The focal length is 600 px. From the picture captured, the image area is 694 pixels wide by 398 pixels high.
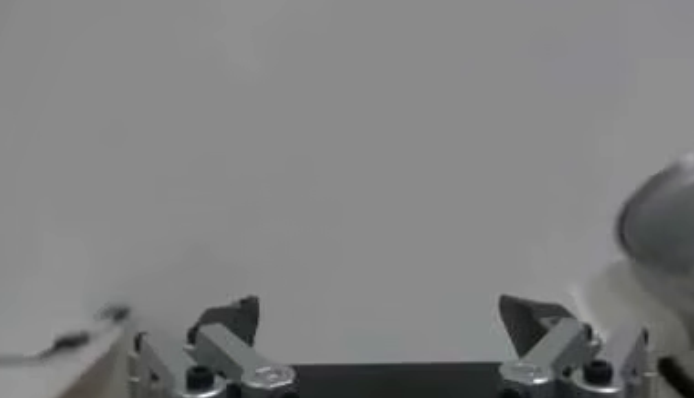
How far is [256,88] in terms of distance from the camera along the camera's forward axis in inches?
24.65

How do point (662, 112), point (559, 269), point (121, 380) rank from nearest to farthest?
point (662, 112) → point (559, 269) → point (121, 380)

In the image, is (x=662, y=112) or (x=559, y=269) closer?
(x=662, y=112)

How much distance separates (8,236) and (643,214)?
2.120 ft

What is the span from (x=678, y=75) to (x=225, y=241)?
19.78 inches

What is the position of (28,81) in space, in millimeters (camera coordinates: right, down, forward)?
(-344, -128, 640)

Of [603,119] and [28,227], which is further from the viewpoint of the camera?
[28,227]

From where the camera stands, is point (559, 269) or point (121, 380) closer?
point (559, 269)

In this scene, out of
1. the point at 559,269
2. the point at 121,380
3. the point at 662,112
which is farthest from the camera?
the point at 121,380

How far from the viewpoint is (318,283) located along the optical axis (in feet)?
2.19

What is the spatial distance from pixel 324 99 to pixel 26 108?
0.33 meters

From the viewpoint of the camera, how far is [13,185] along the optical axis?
666mm

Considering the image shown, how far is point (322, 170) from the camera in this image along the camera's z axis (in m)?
0.64

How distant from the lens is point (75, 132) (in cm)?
64.9

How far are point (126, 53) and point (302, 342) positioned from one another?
14.48 inches

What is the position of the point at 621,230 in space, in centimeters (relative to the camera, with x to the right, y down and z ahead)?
(16.1, 1.8, 35.2)

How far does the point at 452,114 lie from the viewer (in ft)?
2.03

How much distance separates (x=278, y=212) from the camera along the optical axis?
0.65 metres

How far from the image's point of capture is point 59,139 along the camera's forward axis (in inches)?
25.65

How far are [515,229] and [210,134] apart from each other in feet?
1.12

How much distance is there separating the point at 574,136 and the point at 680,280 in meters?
0.37

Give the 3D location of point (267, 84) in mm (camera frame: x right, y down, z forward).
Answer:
(-83, -120, 624)

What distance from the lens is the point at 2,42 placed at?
24.94 inches
